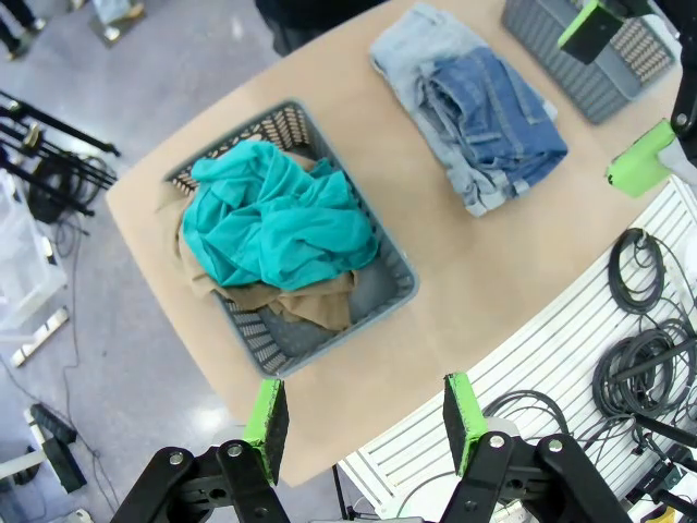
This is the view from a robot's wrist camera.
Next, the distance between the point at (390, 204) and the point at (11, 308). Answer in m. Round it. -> It's about 2.0 metres.
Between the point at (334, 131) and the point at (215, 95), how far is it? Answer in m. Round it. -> That's roughly 1.2 metres.
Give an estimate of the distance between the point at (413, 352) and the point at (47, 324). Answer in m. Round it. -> I'd say 1.8 metres.
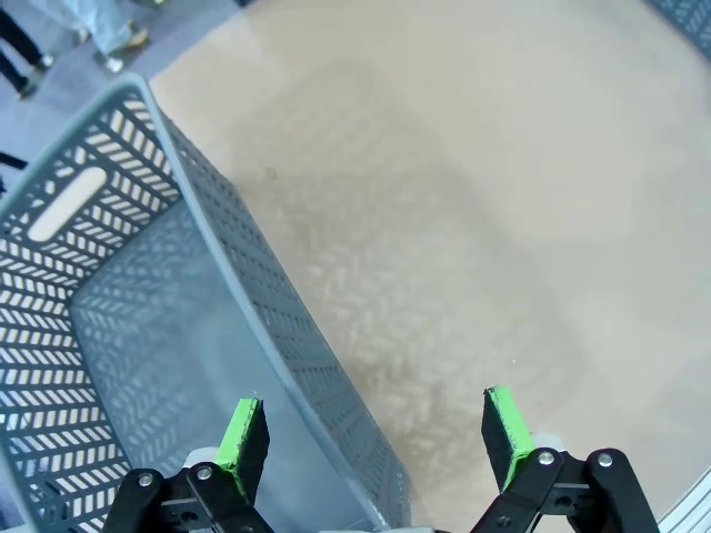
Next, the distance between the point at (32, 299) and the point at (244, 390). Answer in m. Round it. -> It's about 0.2 metres.
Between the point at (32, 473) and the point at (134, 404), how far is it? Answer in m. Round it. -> That's roughly 0.1 metres.
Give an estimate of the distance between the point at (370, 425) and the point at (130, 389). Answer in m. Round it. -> I'd say 0.2 metres.
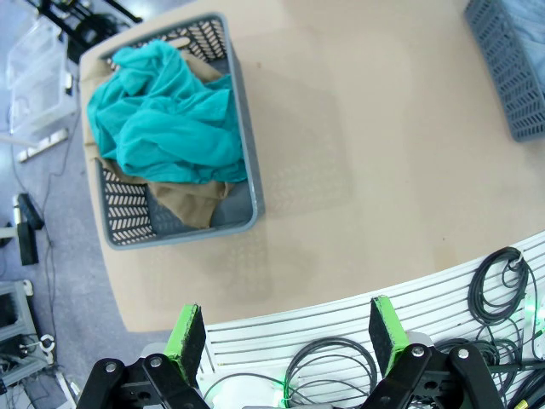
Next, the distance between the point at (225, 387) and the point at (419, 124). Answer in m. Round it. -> It's about 0.7 metres.
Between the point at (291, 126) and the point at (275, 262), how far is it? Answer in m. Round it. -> That's roughly 0.2 metres.
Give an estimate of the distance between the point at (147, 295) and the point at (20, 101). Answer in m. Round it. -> I'd say 2.0 metres.
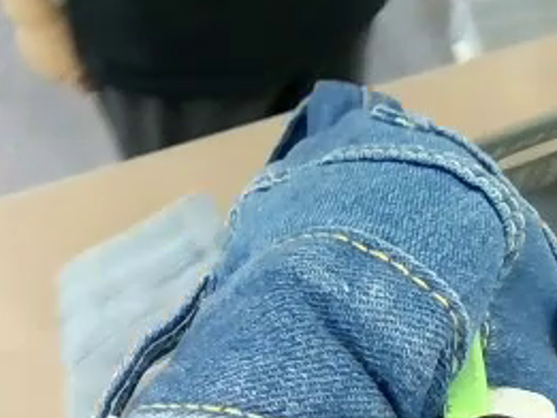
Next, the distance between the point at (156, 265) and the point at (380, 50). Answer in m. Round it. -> It's about 1.3 metres.
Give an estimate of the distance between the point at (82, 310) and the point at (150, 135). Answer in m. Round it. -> I'd say 0.3 metres.
